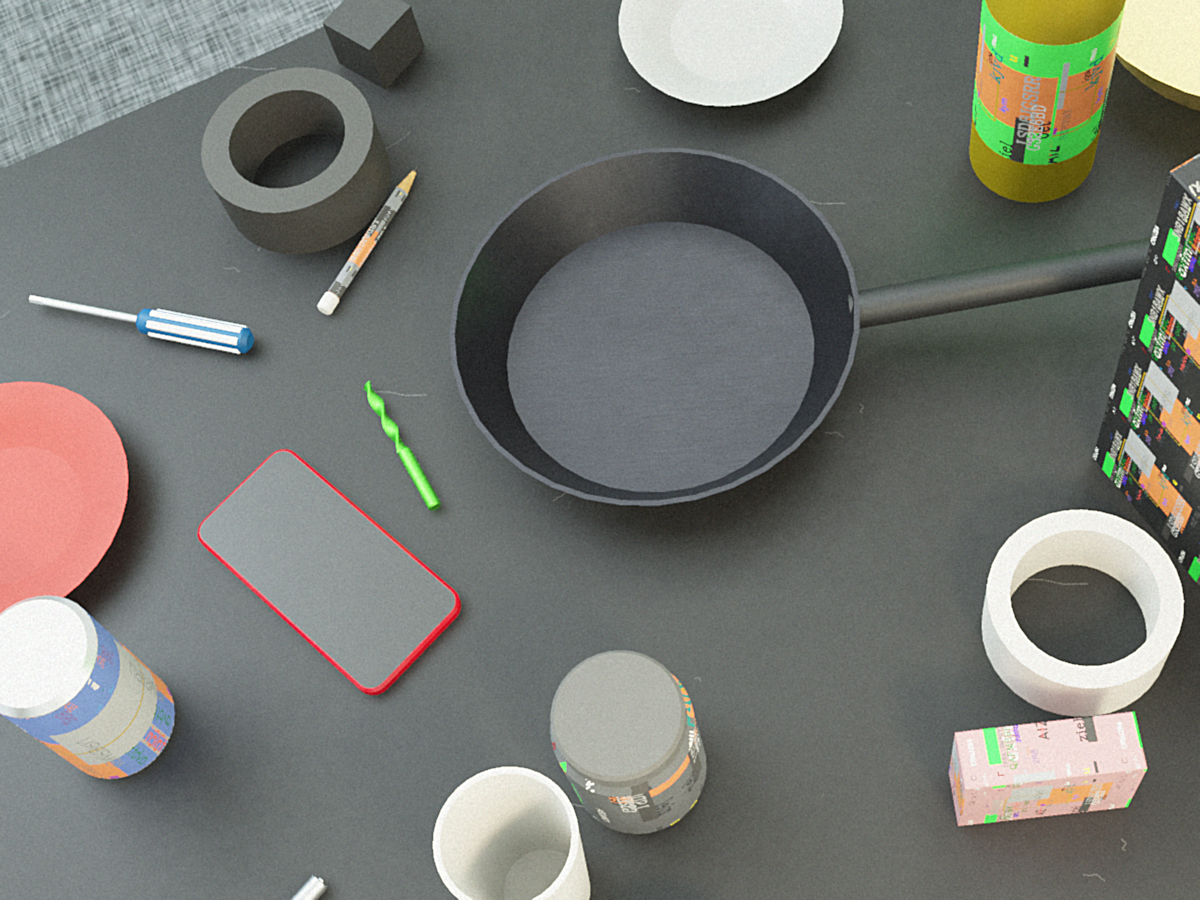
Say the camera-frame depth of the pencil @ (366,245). 112.0 centimeters
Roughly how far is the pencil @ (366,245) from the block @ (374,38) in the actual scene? 14.2 centimeters
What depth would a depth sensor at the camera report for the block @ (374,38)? 115.0 centimeters
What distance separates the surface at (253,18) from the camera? 204.9 centimeters
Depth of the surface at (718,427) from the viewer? 103.6 centimeters
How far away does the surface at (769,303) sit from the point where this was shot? 106.8 centimeters
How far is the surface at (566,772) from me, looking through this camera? 87.8 centimeters
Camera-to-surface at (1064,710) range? 93.2 centimeters
